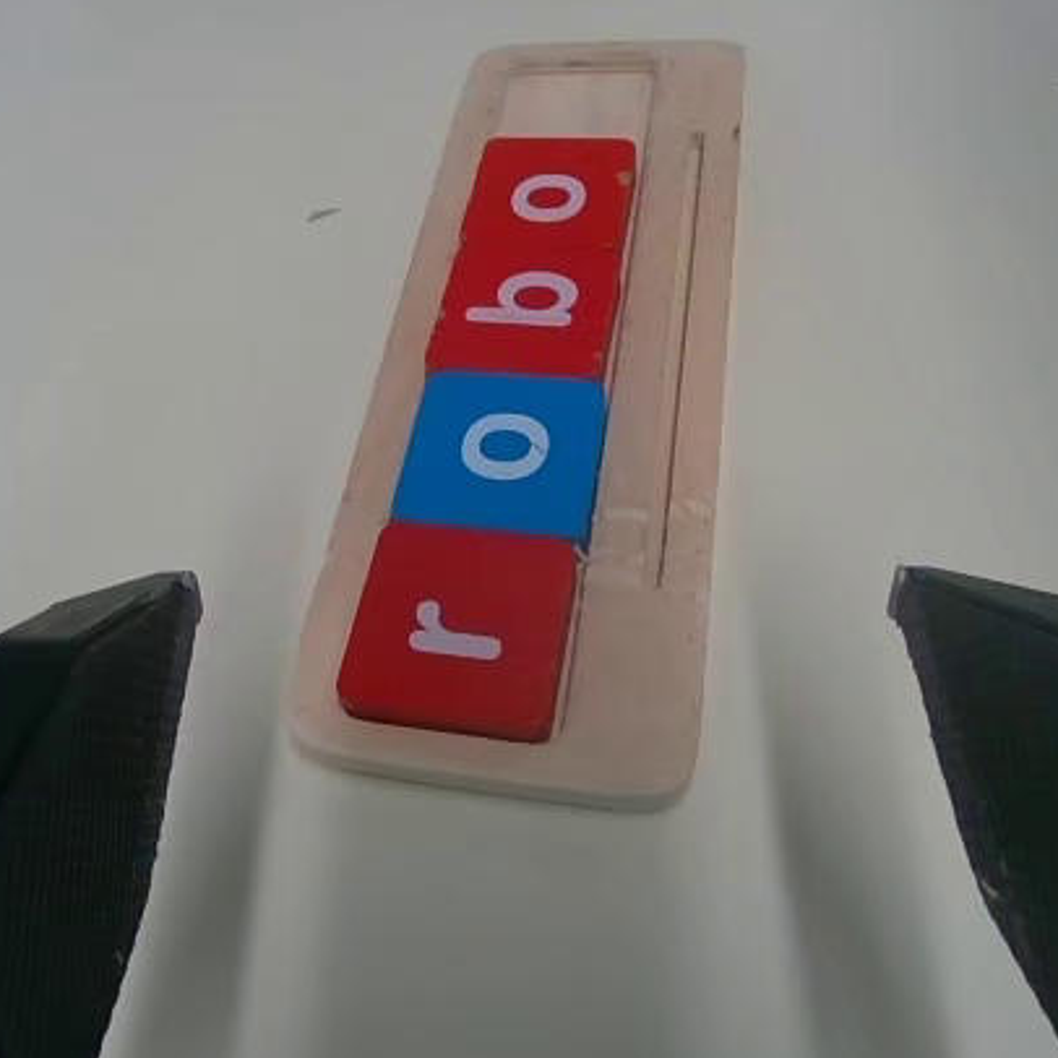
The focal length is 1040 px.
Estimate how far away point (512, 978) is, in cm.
12.0
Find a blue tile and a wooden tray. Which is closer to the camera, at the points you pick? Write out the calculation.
Blue tile: at (504, 444), depth ≈ 15.1 cm
Wooden tray: at (671, 97), depth ≈ 19.9 cm
Depths: 15.1 < 19.9
Answer: blue tile
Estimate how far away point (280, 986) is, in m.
0.123
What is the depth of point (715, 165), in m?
0.186
